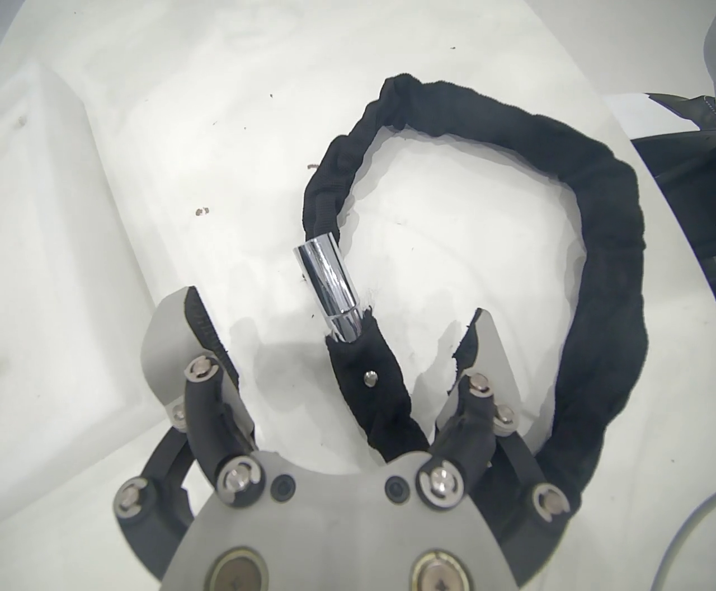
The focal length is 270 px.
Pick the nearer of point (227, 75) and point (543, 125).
point (543, 125)

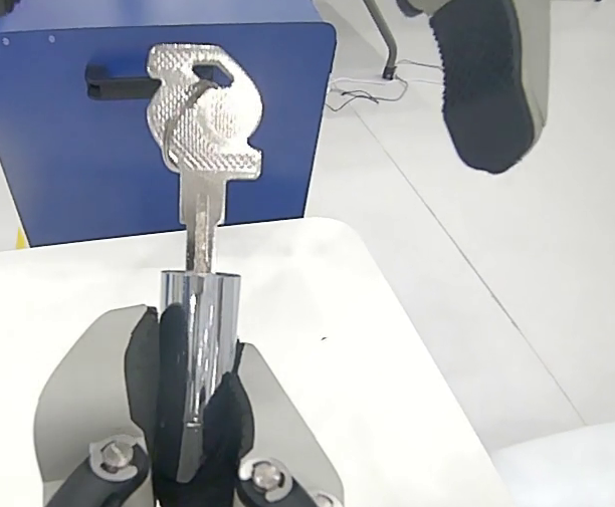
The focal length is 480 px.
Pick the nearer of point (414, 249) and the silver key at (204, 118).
silver key at (204, 118)

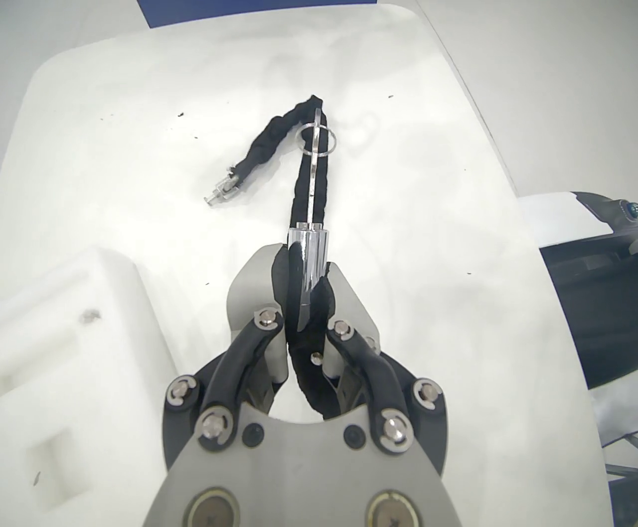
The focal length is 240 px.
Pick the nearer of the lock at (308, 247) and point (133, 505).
lock at (308, 247)

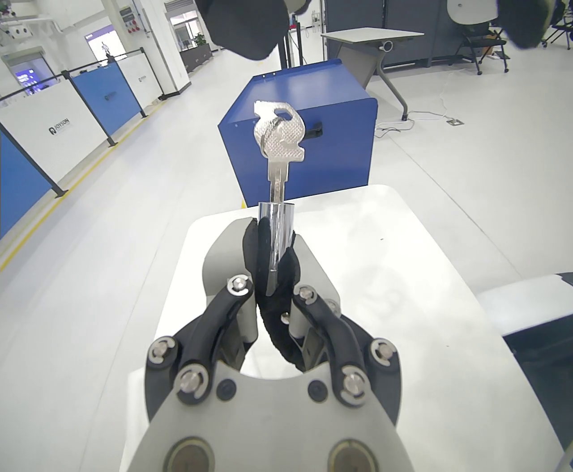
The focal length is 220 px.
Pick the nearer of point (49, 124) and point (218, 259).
point (218, 259)

